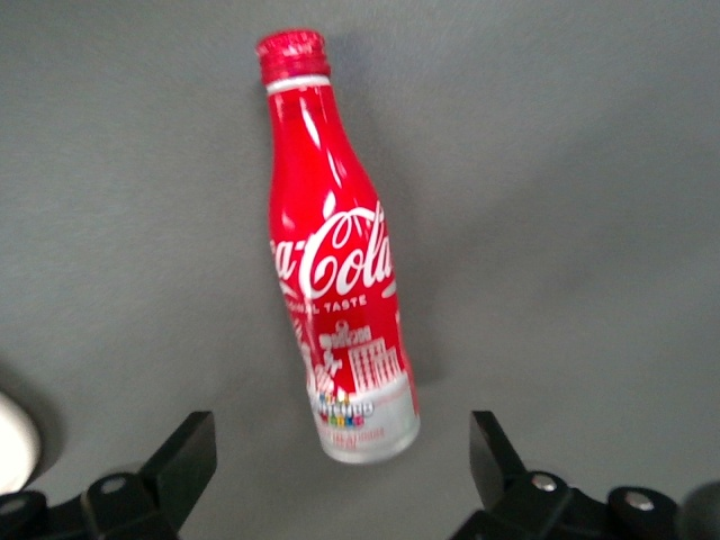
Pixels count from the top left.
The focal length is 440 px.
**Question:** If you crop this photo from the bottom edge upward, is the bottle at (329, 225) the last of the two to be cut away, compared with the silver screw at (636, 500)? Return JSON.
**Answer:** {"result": "yes"}

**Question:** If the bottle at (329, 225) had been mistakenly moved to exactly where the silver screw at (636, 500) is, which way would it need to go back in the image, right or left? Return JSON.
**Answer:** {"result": "left"}

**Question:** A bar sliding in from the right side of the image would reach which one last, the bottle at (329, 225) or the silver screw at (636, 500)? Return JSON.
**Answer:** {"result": "the bottle"}

